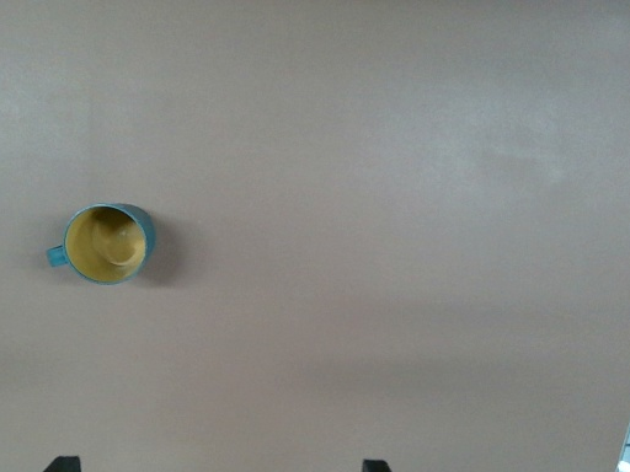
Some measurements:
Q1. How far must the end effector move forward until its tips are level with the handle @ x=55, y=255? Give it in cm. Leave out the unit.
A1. 33.8

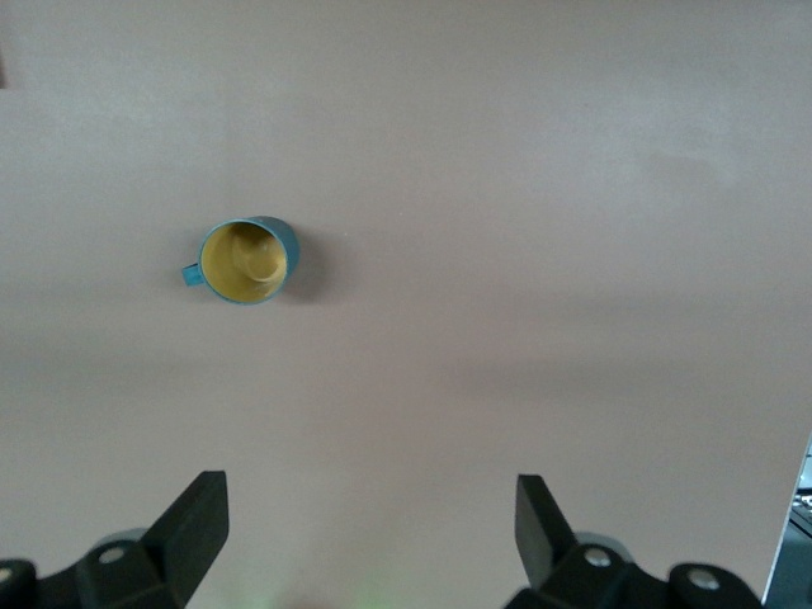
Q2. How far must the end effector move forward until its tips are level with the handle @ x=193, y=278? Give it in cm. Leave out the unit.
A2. 32.2

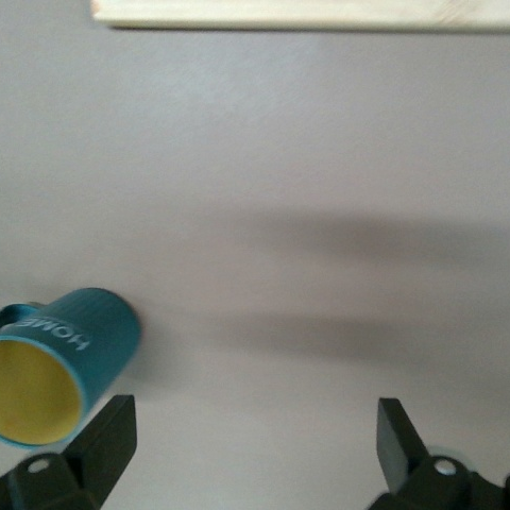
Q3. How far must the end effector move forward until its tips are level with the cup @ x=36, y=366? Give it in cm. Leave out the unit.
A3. 13.2

